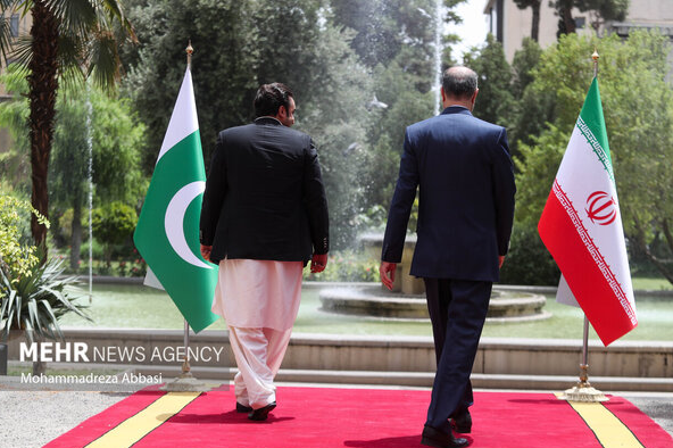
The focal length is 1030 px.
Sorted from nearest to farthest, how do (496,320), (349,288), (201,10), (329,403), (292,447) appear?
(292,447), (329,403), (496,320), (349,288), (201,10)

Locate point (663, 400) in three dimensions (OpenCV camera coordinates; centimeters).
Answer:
(250, 135, 787)

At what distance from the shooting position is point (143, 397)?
6.82m

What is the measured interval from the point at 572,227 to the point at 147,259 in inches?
123

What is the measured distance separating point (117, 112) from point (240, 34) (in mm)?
8800

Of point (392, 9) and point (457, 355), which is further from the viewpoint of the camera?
point (392, 9)

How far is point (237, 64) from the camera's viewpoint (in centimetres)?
2499

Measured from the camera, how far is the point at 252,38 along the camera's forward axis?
2533cm

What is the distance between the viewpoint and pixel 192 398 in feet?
22.4

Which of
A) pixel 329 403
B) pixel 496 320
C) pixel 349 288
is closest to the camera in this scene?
pixel 329 403

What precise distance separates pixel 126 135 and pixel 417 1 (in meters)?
17.9

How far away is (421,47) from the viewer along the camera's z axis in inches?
1855

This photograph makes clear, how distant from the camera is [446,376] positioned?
5.19 metres

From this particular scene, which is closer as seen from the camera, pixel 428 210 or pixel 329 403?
pixel 428 210

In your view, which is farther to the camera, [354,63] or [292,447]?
[354,63]

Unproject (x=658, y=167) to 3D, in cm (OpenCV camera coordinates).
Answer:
(839, -147, 2678)

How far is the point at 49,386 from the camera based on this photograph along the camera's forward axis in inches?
305

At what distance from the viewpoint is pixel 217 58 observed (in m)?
25.2

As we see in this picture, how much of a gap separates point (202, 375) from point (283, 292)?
3528 millimetres

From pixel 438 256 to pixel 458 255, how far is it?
0.11m

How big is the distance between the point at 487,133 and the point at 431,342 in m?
4.55

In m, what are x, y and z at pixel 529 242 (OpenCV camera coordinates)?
(5.27, 0.51, 28.13)

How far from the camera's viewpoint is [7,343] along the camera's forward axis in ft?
28.8
